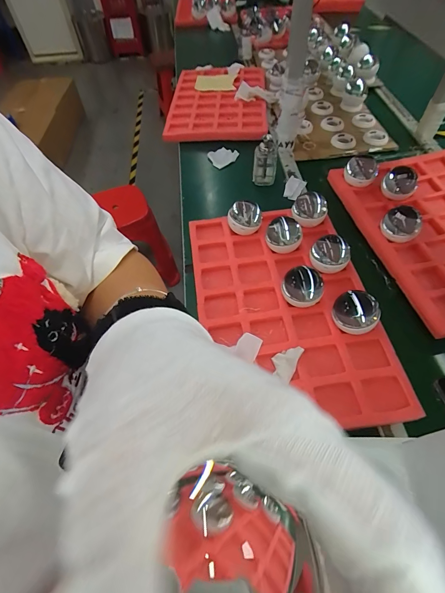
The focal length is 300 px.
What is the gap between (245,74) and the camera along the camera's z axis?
45.11 inches

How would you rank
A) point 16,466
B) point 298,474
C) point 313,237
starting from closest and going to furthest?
point 298,474 → point 16,466 → point 313,237

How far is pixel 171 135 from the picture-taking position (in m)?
0.963

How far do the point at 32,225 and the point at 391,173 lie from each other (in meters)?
0.776

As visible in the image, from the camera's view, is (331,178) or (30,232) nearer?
(30,232)

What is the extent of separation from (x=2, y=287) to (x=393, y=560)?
181 mm

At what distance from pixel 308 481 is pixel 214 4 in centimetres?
213.6

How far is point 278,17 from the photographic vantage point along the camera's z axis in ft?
4.654

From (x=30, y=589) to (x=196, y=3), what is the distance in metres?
2.133

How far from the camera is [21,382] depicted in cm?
15.5

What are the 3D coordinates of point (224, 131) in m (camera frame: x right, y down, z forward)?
(0.008, -0.523, 0.958)

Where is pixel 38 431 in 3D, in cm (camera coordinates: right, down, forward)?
(-10.3, 7.5, 16.9)

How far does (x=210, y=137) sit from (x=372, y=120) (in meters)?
0.552

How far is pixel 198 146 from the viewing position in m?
0.934

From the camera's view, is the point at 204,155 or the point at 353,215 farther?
the point at 204,155

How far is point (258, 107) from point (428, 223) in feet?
2.210

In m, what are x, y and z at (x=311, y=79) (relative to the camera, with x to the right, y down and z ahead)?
(0.328, -0.806, 1.123)

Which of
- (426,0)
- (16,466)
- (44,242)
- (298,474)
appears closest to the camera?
(298,474)

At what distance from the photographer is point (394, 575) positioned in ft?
0.212

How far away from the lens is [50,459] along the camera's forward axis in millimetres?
181

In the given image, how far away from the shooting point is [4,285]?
15.2 cm

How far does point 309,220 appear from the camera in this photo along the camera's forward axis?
2.219 feet

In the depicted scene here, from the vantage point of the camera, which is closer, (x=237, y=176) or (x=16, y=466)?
(x=16, y=466)
